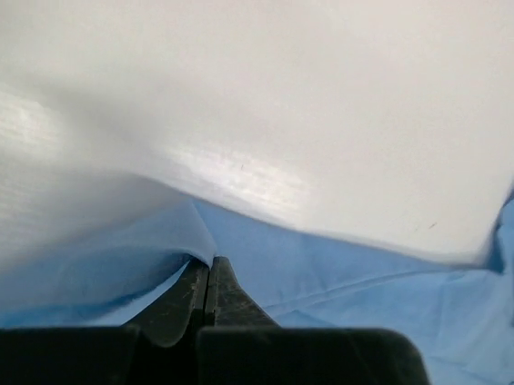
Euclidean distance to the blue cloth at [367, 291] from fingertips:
17 cm.
